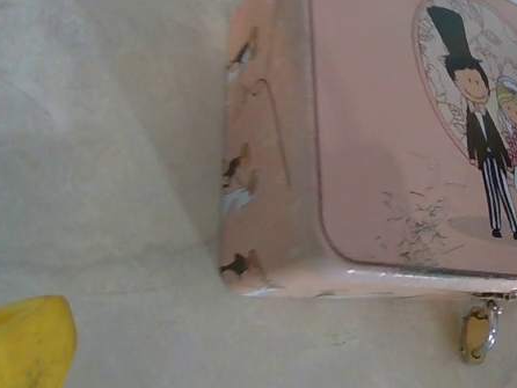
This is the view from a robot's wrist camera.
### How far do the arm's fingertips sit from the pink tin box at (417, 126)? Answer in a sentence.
The pink tin box sits 12 centimeters from the gripper's fingertips.

